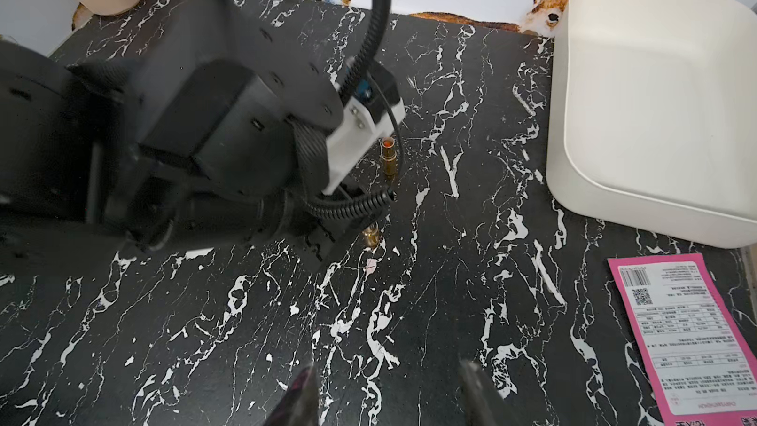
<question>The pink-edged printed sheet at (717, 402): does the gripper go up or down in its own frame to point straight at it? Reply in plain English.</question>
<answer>Move the gripper down.</answer>
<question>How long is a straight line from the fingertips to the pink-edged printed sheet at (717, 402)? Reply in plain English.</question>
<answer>Distance from the fingertips to the pink-edged printed sheet at (717, 402): 41.1 centimetres.</answer>
